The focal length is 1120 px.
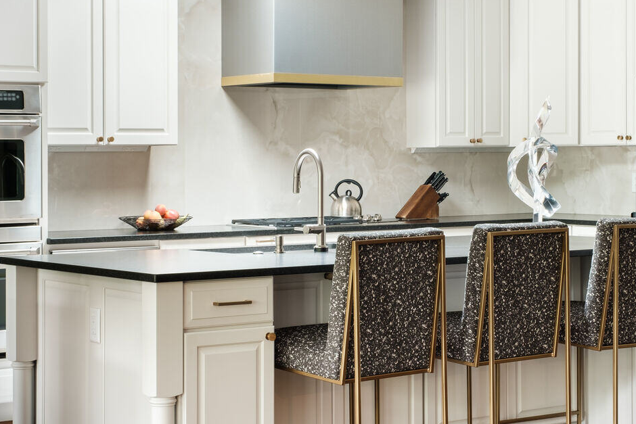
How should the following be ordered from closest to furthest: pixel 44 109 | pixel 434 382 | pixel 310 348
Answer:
pixel 310 348 → pixel 434 382 → pixel 44 109

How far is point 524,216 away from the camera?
23.9 ft

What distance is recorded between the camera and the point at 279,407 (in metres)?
3.88

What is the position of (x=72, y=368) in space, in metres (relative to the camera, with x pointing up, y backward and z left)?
(-0.55, -3.99, 0.86)

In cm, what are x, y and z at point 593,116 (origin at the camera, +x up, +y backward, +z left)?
(58, -674, -166)

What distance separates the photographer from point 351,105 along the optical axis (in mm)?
6863

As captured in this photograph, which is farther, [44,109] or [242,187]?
[242,187]

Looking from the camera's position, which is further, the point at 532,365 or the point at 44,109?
the point at 44,109

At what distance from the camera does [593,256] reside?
13.3ft

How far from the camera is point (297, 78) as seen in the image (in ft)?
19.8

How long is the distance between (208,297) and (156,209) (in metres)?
2.42

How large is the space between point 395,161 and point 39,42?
2530mm

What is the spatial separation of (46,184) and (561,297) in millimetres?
2567

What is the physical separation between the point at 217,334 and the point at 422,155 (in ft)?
12.5

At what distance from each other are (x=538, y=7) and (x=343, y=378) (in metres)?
4.08

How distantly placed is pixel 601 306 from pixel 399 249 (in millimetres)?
972

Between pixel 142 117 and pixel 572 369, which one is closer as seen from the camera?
pixel 572 369

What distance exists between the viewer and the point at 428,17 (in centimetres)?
675

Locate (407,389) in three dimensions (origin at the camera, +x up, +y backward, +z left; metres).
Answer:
(-0.66, -4.18, -0.33)

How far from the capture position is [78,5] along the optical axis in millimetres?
5682

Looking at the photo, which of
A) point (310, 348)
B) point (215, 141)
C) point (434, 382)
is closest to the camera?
point (310, 348)

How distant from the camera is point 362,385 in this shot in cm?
413

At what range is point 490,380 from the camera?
148 inches
